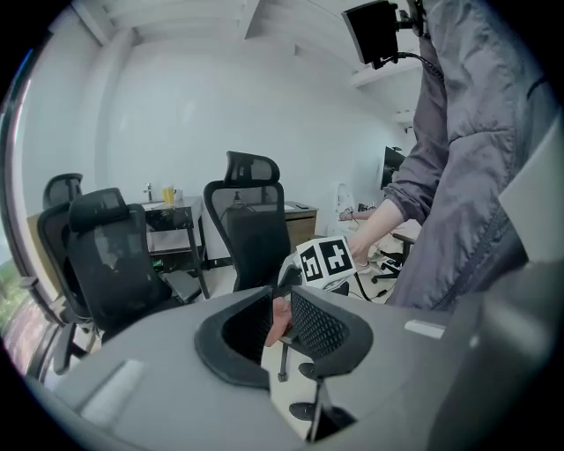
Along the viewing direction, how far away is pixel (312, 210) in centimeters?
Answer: roughly 122 centimeters
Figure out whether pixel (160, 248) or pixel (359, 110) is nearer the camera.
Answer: pixel (160, 248)
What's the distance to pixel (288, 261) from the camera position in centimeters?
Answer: roughly 32 centimeters
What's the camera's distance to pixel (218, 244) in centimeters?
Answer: roughly 147 centimeters
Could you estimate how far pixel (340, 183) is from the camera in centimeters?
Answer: roughly 197 centimeters
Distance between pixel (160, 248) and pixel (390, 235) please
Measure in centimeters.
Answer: roughly 239 centimeters
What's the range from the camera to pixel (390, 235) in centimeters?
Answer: roughly 112 centimeters
